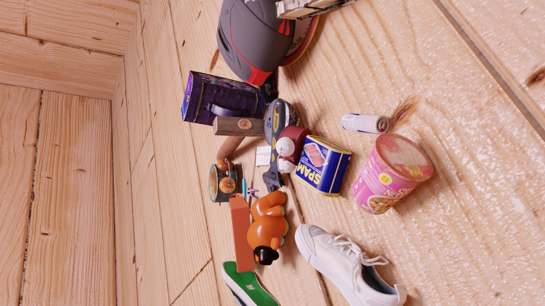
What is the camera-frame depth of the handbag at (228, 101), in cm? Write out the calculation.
Edges: (184, 95), (264, 111)
True size parallel to the image plane ≈ 22.5 cm
Size in the image = √((264 - 184)² + (111 - 95)²) = 82 px
Focal length ≈ 390 px
Distance = focal length × true size / size in the image = 390 × 22.5 / 82 = 107.0 cm
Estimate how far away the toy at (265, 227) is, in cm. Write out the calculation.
Edges: (275, 190), (264, 265)
True size parallel to the image plane ≈ 17.6 cm
Size in the image = √((275 - 264)² + (265 - 190)²) = 76 px
Distance = focal length × true size / size in the image = 390 × 17.6 / 76 = 90.3 cm
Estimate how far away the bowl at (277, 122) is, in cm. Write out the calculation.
Edges: (293, 107), (265, 137)
True size parallel to the image plane ≈ 9.9 cm
Size in the image = √((293 - 265)² + (137 - 107)²) = 41 px
Distance = focal length × true size / size in the image = 390 × 9.9 / 41 = 94.2 cm
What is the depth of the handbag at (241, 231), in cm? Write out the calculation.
Edges: (237, 193), (246, 271)
True size parallel to the image plane ≈ 20.4 cm
Size in the image = √((246 - 237)² + (271 - 193)²) = 79 px
Distance = focal length × true size / size in the image = 390 × 20.4 / 79 = 100.7 cm
